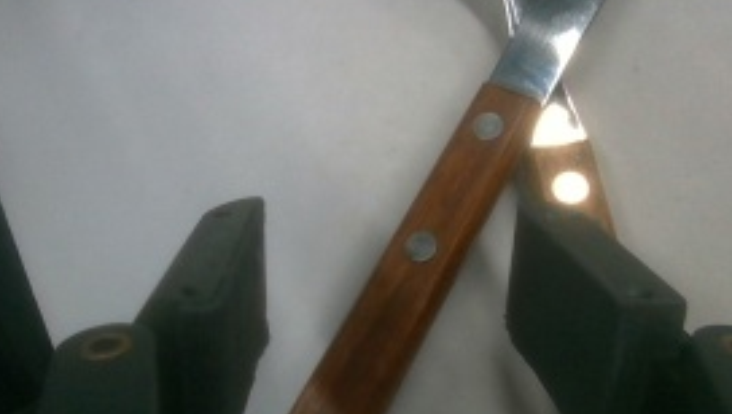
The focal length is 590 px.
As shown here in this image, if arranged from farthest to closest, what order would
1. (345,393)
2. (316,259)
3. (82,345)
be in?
(316,259) → (345,393) → (82,345)

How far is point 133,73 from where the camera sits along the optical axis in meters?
0.145

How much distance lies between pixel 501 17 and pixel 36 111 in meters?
0.118

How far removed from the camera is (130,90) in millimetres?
144

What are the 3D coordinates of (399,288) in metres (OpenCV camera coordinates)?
(0.006, 0.015, 0.109)

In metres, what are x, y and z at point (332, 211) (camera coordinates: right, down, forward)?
(-0.008, 0.001, 0.130)

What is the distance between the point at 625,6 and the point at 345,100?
0.222 ft

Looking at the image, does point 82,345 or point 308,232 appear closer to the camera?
point 82,345

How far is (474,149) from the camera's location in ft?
0.374

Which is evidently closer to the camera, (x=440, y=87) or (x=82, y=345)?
(x=82, y=345)

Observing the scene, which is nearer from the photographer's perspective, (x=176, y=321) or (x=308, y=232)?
(x=176, y=321)

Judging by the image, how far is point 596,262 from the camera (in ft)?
0.247

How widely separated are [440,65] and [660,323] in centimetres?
8.5

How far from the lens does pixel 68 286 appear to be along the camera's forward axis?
0.430 ft

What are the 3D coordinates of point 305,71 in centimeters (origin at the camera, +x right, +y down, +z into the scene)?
(-1.5, -3.3, 14.0)

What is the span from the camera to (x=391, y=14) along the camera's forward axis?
142 mm

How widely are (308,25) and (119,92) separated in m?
0.050

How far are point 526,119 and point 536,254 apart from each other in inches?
1.55

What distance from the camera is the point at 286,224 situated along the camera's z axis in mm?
130

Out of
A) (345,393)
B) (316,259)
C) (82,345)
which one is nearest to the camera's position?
(82,345)

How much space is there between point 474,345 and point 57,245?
3.84 inches

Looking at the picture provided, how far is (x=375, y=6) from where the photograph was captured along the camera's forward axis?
14.3 centimetres

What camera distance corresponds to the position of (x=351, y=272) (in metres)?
0.126
